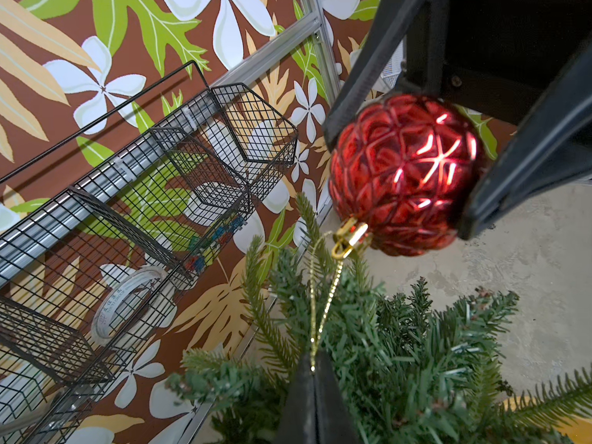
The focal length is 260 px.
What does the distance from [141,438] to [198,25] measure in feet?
2.065

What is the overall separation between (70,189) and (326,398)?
34.9 cm

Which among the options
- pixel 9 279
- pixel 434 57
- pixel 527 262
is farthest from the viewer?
pixel 527 262

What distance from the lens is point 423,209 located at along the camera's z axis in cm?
7.4

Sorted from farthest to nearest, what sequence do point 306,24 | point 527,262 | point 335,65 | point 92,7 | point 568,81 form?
point 335,65
point 306,24
point 527,262
point 92,7
point 568,81

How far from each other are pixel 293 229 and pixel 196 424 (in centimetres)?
42.1

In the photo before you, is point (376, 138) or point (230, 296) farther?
point (230, 296)

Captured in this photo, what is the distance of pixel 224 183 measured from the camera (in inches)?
19.56

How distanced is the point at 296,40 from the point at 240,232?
0.399 metres

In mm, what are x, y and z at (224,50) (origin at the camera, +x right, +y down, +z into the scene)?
(-122, -276, 457)

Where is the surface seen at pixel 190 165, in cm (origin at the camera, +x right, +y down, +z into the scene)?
(-17.1, -8.6, 43.7)

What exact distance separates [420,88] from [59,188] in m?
0.390

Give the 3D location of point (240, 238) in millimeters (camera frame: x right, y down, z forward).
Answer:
(-113, 32, 548)

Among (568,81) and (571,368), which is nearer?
(568,81)

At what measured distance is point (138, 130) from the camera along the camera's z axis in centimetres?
37.6

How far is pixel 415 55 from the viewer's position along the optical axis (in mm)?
115

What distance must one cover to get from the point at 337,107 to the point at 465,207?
5.6cm

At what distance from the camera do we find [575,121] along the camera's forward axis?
59 mm

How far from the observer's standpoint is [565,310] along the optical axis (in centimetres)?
37.0

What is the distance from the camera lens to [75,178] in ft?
1.092

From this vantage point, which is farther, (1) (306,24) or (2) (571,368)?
(1) (306,24)

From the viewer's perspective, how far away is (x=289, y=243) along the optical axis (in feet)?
2.221

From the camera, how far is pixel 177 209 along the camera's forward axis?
0.437 m
